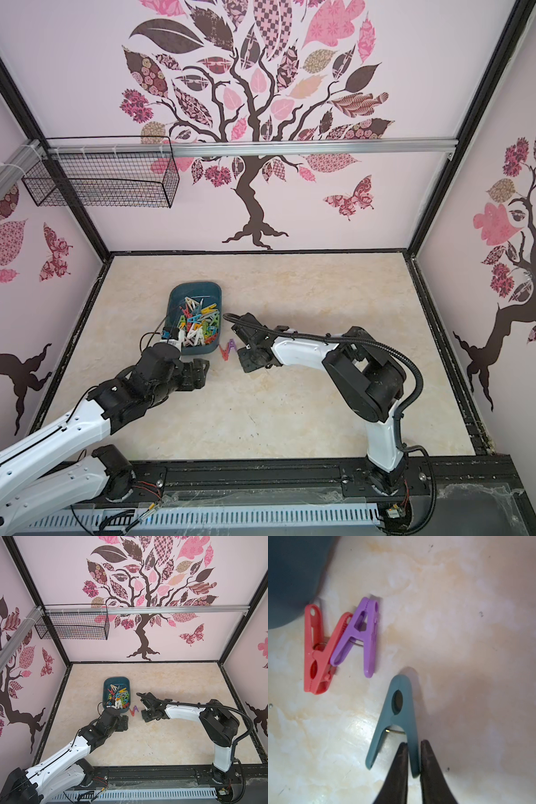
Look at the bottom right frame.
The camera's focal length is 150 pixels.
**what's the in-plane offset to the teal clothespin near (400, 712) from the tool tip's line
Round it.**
About 1 cm left and 2 cm up.

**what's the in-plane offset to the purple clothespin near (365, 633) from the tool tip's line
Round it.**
About 3 cm left and 6 cm up.

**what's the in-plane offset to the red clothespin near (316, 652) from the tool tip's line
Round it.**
About 7 cm left and 5 cm up.

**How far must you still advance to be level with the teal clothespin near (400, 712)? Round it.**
1 cm in the pointing direction.

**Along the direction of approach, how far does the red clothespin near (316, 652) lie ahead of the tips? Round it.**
Estimated 3 cm.

